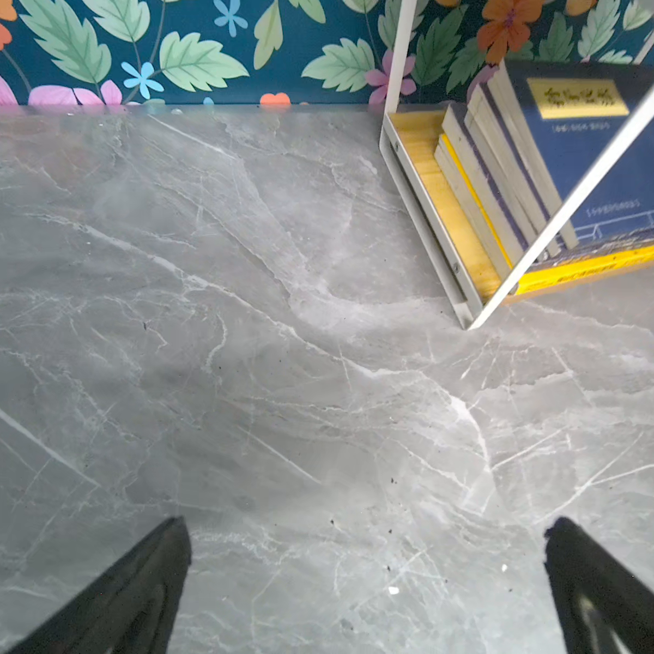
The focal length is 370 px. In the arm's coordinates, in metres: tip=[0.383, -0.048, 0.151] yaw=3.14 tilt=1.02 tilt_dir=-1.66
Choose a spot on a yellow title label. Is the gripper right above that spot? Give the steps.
Yellow title label: pixel (567, 98)
Going straight down, the gripper lands at: (332, 559)
Gap right in the image: about 0.149 m
Gap up in the image: about 0.264 m
Image right, in the arm's axes = (cos(yaw), sin(yaw)) = (cos(3.14), sin(3.14)) = (-1.000, 0.002)
Image up, in the arm's axes = (-sin(yaw), cos(yaw)) = (-0.002, -1.000)
Move = gap right * image right + gap up * image up = 0.149 * (-1.000, 0.002) + 0.264 * (-0.002, -1.000) = (-0.150, -0.264) m
Target = tip + move = (0.383, -0.048) + (-0.150, -0.264) = (0.233, -0.312) m
Distance to move = sqrt((-0.150)^2 + (-0.264)^2) = 0.304 m
Lined up (within 0.02 m)? 0.304 >= 0.02, so no
